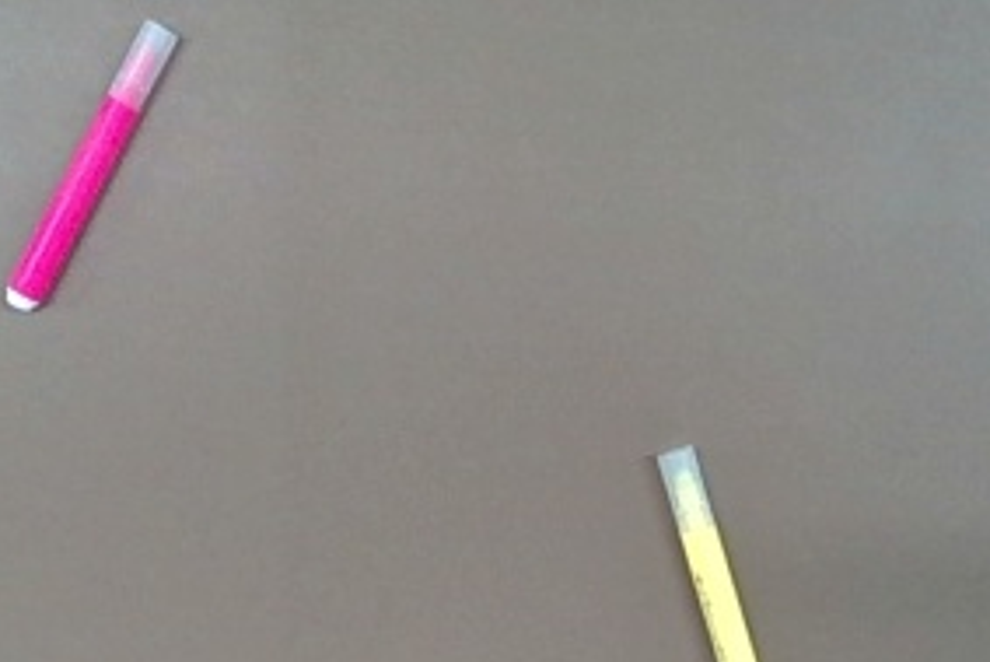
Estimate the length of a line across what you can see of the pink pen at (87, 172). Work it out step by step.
Physical size ≈ 13.4 cm
Opposite edges: (18, 309), (163, 26)
Apparent size = √((163 − 18)² + (309 − 26)²) = 318 px
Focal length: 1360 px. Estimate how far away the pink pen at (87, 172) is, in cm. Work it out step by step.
Distance = focal length × physical size ÷ apparent size = 1360 × 13.4 ÷ 318 = 57.3 cm
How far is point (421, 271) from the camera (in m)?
0.58
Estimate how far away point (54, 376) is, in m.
0.59
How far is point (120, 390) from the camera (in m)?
0.59
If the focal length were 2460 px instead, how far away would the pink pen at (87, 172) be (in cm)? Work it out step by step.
Distance = focal length × physical size ÷ apparent size = 2460 × 13.4 ÷ 318 = 103.7 cm
